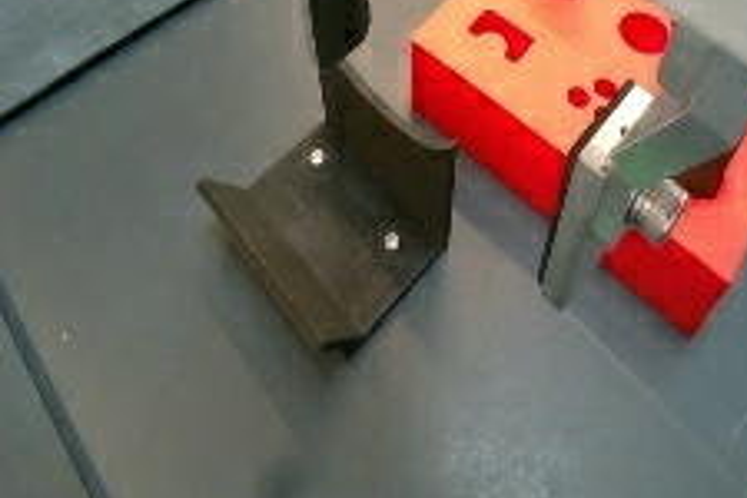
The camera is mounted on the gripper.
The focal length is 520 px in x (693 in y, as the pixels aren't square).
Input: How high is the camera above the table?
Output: The camera is at 0.286 metres.
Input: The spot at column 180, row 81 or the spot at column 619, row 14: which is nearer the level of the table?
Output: The spot at column 180, row 81 is lower.
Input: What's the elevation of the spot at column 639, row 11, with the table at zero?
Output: It's 0.050 metres up.
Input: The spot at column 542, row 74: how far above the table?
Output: Its height is 0.050 metres.
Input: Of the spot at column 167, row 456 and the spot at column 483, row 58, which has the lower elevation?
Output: The spot at column 167, row 456 is lower.
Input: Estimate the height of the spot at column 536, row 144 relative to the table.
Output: Its height is 0.042 metres.
